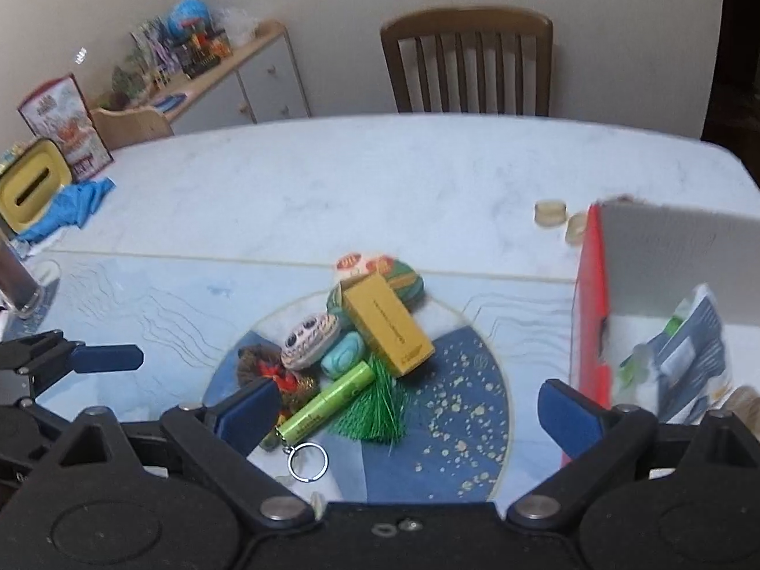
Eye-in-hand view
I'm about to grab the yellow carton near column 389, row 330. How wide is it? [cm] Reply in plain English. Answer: The yellow carton near column 389, row 330 has a width of 3.7 centimetres.
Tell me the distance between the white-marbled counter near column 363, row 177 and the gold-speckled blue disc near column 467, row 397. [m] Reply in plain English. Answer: The straight-line distance between the white-marbled counter near column 363, row 177 and the gold-speckled blue disc near column 467, row 397 is 0.313 metres.
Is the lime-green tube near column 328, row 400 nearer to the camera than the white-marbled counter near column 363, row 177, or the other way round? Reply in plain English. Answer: Between the lime-green tube near column 328, row 400 and the white-marbled counter near column 363, row 177, the nearer to the camera turns out to be the lime-green tube.
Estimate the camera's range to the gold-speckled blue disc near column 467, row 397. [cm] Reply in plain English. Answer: The distance between the lens and the gold-speckled blue disc near column 467, row 397 is 30.3 centimetres.
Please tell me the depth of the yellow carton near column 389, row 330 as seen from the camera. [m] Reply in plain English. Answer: The yellow carton near column 389, row 330 appears at a camera distance of 0.300 metres.
